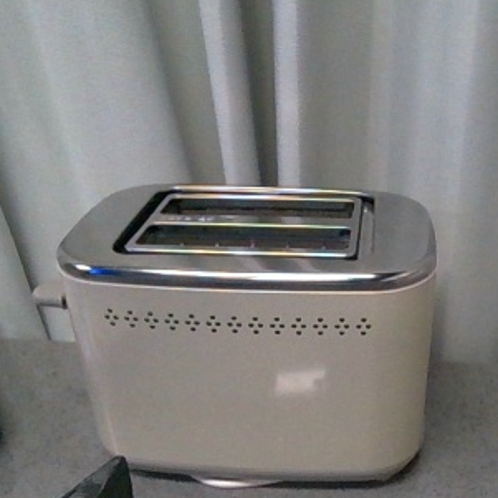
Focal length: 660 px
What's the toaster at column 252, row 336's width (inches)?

That'd be about 9.2 in.

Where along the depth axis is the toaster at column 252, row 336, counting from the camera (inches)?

Roughly 16.3 in.

